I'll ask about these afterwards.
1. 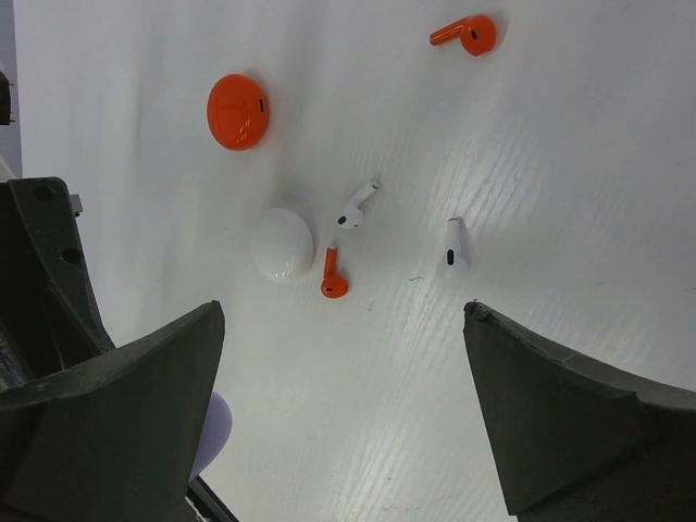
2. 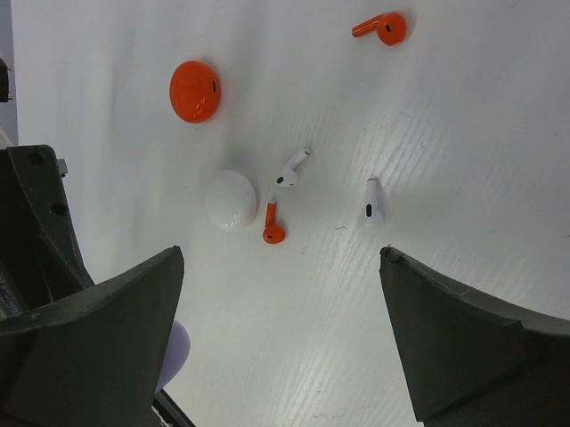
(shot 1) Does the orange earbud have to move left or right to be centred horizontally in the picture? Left.
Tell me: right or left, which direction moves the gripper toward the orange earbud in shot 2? Right.
